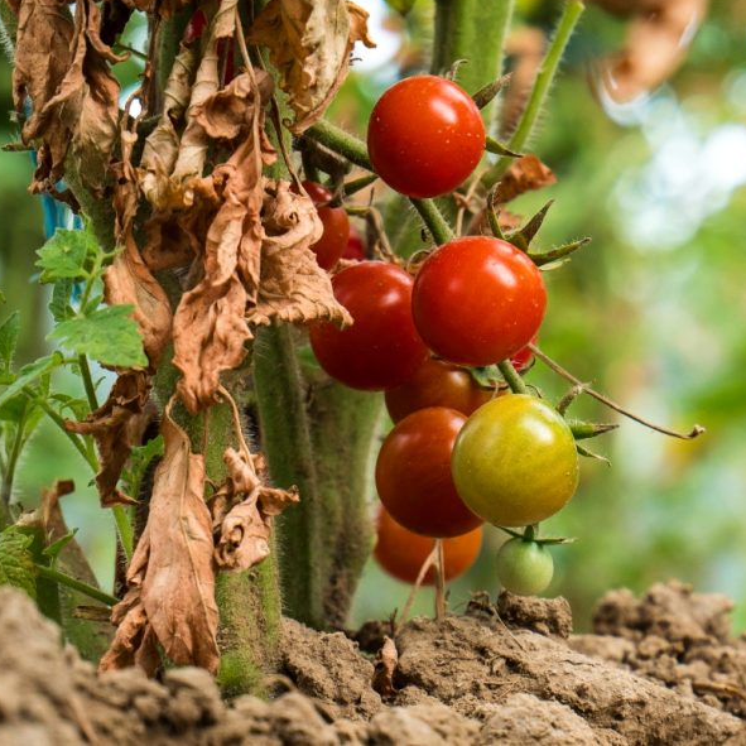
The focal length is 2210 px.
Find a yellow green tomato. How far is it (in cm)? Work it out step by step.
Location: (515, 461)
Edges: (513, 394), (518, 526)
Apparent size = sqrt((518 - 513)**2 + (526 - 394)**2) = 132 px
True size ~ 3.5 cm
Distance = focal length * true size / apparent size = 2210 * 3.5 / 132 = 58.6 cm
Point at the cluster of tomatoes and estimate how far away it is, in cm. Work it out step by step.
Location: (439, 352)
Edges: (400, 85), (504, 585)
Apparent size = sqrt((504 - 400)**2 + (585 - 85)**2) = 511 px
True size ~ 13.7 cm
Distance = focal length * true size / apparent size = 2210 * 13.7 / 511 = 59.3 cm
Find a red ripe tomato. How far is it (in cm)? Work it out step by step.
Location: (479, 301)
Edges: (415, 326), (540, 274)
Apparent size = sqrt((540 - 415)**2 + (326 - 274)**2) = 135 px
True size ~ 3.6 cm
Distance = focal length * true size / apparent size = 2210 * 3.6 / 135 = 58.9 cm
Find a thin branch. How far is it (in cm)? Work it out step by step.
Location: (610, 402)
Edges: (530, 350), (694, 437)
Apparent size = sqrt((694 - 530)**2 + (437 - 350)**2) = 186 px
True size ~ 5.1 cm
Distance = focal length * true size / apparent size = 2210 * 5.1 / 186 = 60.6 cm
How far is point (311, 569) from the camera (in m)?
0.65
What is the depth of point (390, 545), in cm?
70.3
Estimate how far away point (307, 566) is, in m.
0.65
